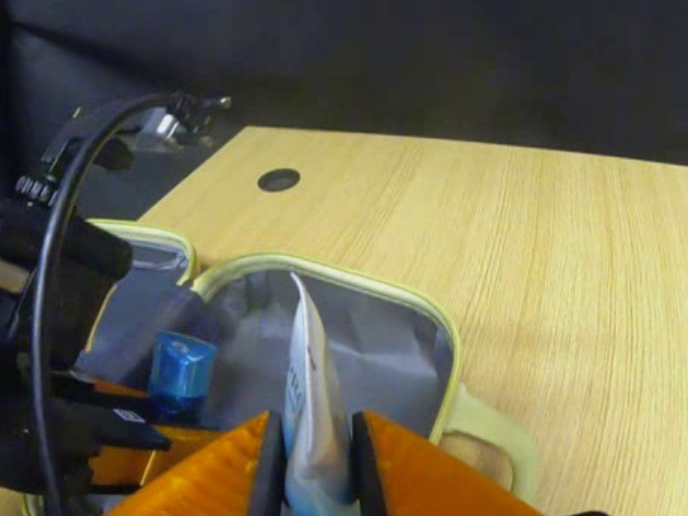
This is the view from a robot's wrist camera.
1. Checking: how far is pixel (678, 128) from my camera right now in millimeters? Number only.
444
2. Pixel (517, 209) — depth in millimeters? Number only.
504
3. Of pixel (503, 72) and the flat white-and-blue tube at pixel (312, 405), which has the smaller depth?
flat white-and-blue tube at pixel (312, 405)
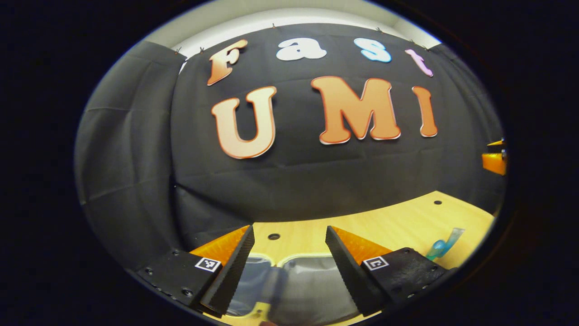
4. Checking: how far is pixel (235, 143) from my camera right now in millimeters? Number only.
593
5. Pixel (333, 156) — depth in millimeters? Number only.
559
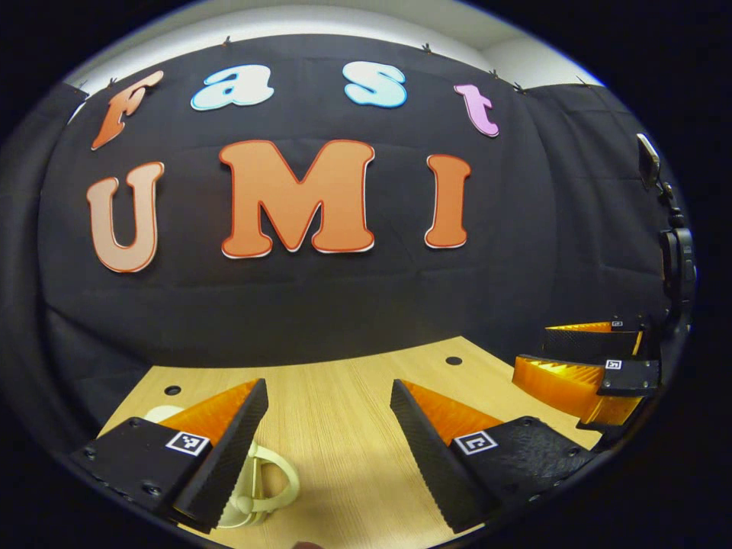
6. Checking: how far is the wooden table at pixel (338, 450) from my camera right now in millimeters? Number only.
401
7. Pixel (332, 277) — depth in millimeters? Number only.
625
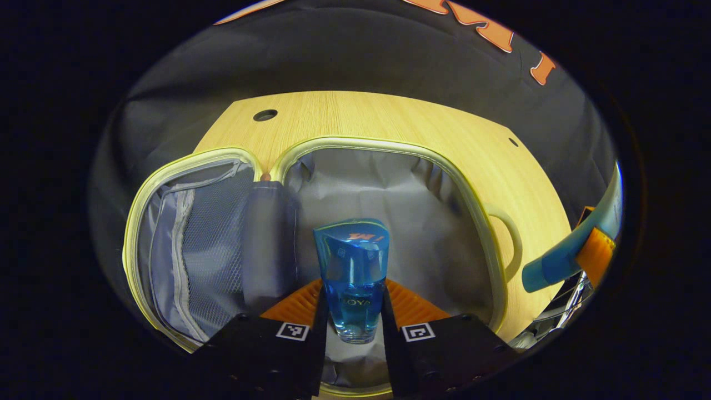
8. Checking: how far is pixel (415, 110) from my camera right now in millimeters? Number only.
454
9. Pixel (487, 151) — depth in millimeters? Number only.
457
